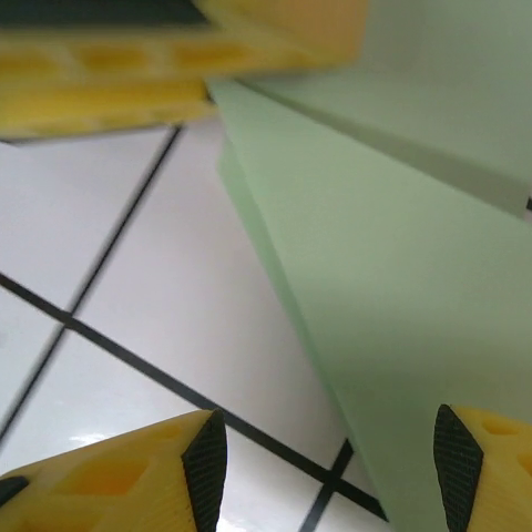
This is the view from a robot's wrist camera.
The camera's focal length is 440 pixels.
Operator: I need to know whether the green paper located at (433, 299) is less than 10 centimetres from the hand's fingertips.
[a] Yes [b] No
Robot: [a]
